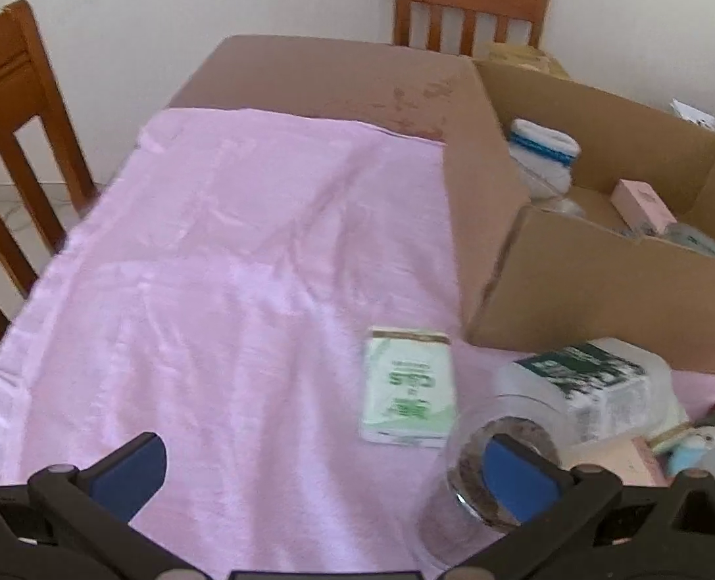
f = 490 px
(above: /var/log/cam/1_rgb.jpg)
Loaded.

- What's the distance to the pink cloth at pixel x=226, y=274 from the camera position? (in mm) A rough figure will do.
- 300 millimetres
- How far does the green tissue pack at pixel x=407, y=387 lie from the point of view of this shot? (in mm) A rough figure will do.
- 243 millimetres
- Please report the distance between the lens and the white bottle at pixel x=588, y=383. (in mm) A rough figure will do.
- 209 millimetres
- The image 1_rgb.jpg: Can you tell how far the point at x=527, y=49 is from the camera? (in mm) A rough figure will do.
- 535 millimetres
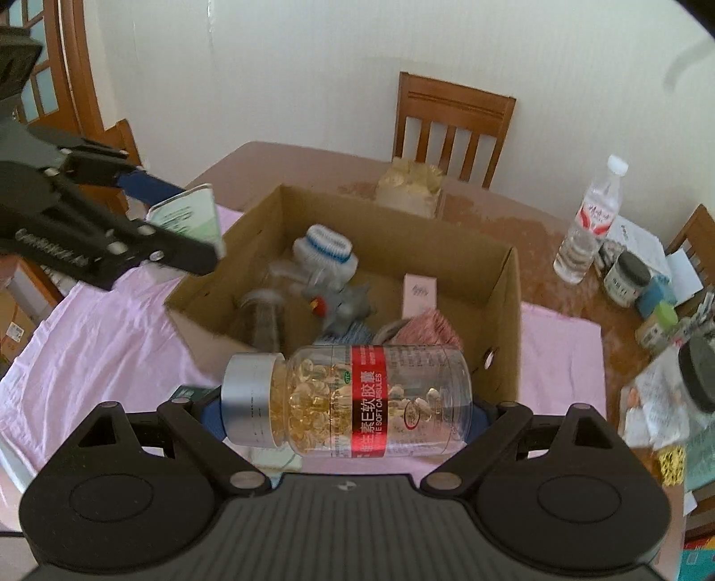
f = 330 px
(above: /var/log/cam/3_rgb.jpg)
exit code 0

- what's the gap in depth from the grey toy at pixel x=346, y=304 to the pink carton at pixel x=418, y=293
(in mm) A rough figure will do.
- 55 millimetres
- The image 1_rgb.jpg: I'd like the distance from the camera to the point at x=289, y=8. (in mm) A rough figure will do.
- 1043 millimetres
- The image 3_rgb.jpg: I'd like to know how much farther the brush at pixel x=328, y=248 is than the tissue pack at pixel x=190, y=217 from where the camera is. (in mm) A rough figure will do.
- 210 millimetres
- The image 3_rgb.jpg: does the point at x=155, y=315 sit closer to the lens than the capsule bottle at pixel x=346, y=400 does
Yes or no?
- no
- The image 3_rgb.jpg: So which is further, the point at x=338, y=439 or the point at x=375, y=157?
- the point at x=375, y=157
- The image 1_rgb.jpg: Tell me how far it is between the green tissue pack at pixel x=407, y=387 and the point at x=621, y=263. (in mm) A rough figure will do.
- 129 millimetres
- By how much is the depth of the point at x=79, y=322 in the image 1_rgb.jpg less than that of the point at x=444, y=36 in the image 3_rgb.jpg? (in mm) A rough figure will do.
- 470 millimetres
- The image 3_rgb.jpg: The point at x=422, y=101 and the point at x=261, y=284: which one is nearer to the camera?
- the point at x=261, y=284
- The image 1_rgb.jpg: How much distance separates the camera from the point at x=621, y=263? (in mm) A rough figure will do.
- 225 millimetres
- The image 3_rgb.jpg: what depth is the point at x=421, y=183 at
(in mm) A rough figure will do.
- 476 millimetres
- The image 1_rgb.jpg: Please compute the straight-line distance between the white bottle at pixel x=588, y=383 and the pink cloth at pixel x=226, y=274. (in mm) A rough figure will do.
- 218 millimetres
